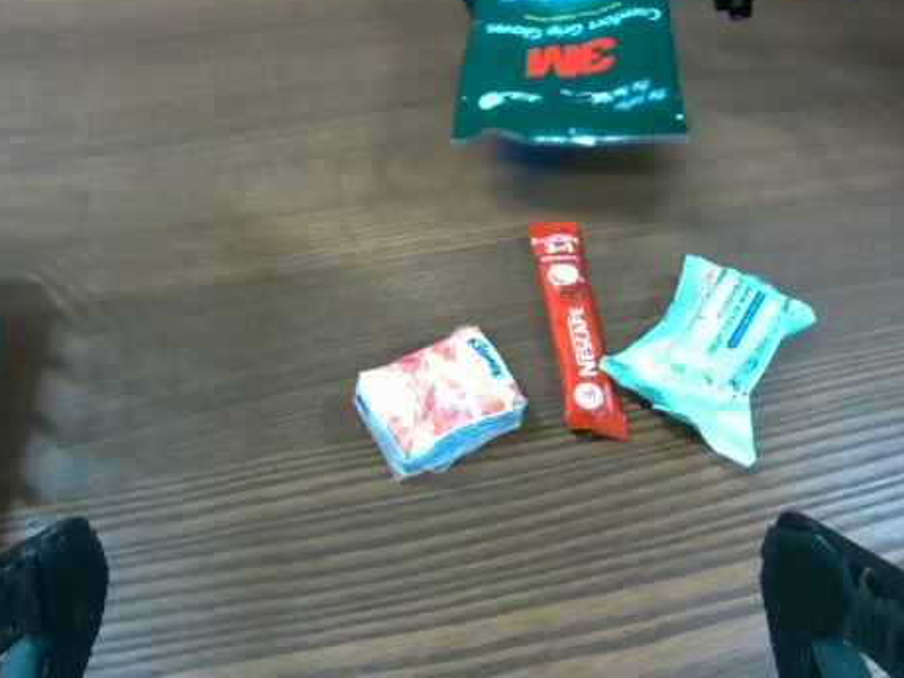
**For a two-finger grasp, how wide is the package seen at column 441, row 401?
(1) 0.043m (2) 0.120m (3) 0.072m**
3

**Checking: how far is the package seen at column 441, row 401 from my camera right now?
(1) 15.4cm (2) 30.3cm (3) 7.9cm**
2

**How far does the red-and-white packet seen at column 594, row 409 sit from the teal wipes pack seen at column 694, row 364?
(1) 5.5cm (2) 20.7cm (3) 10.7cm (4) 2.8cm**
1

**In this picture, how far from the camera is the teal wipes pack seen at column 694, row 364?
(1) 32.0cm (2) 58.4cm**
1

